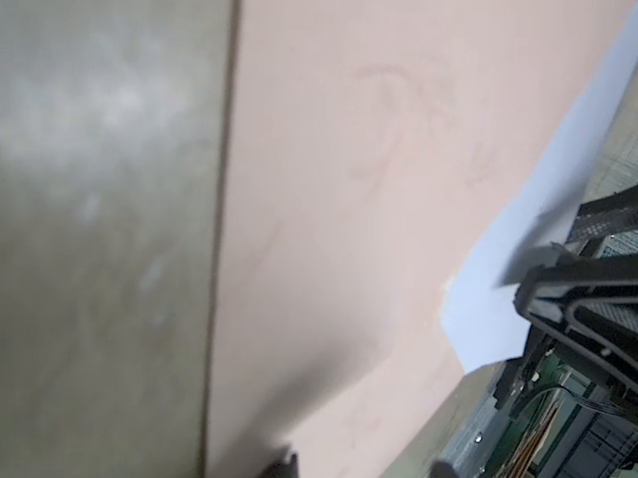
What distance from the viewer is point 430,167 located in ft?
0.28

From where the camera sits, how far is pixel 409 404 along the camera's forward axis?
168 millimetres

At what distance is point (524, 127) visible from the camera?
114 millimetres

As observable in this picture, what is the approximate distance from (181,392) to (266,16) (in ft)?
0.14

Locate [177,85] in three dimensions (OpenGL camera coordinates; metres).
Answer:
(-0.011, 0.011, -0.041)

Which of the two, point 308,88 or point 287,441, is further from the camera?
point 287,441

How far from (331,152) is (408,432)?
148 millimetres

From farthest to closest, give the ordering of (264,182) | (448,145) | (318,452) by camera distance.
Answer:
1. (318,452)
2. (448,145)
3. (264,182)

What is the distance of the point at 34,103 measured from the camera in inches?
1.34

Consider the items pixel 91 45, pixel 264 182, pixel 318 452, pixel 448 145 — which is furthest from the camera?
pixel 318 452

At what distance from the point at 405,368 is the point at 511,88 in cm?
7.6

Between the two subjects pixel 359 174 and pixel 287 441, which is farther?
pixel 287 441

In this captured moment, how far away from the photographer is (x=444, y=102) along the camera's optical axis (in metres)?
0.07

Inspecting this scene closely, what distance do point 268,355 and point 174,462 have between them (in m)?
0.02

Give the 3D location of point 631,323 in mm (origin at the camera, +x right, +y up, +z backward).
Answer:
(97, -24, -159)

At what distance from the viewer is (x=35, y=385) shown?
46mm

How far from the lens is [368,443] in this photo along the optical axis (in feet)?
0.50

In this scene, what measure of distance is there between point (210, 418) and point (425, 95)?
0.163ft

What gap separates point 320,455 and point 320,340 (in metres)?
0.04

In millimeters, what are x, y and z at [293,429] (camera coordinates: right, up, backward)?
(-4, -32, -101)

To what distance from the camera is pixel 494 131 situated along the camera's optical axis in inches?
3.92

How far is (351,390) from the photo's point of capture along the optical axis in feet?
0.38

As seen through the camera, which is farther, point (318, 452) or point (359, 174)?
point (318, 452)
